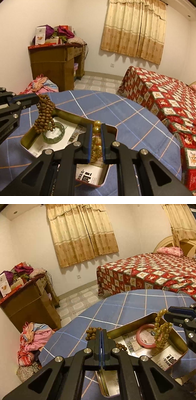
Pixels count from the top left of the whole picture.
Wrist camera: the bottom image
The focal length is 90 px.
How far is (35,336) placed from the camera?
0.794m

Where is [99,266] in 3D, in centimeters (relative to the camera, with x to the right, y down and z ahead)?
(1.5, -53.1, 133.0)

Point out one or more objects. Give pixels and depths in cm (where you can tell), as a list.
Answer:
- blue checked tablecloth (129,307): 34.1 cm
- tin (183,352)
- pink bangle (147,336)

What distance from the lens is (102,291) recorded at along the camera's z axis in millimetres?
1673

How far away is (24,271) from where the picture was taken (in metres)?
0.986

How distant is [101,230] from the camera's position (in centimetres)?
175.5

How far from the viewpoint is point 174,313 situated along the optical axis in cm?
10.6

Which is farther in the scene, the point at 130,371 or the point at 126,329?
the point at 126,329

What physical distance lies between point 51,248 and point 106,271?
1.449 m

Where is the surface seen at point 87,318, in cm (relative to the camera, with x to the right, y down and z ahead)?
(-4.0, 6.2, 34.2)

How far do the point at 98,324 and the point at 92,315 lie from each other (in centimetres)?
5.0

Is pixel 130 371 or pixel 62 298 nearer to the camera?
pixel 130 371

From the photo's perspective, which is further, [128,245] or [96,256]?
[128,245]

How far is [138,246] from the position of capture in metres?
2.342

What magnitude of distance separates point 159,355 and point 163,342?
0.042 m

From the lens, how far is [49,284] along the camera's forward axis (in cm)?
163.3

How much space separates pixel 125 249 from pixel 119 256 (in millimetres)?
299

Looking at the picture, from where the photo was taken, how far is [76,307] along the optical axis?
5.510 feet
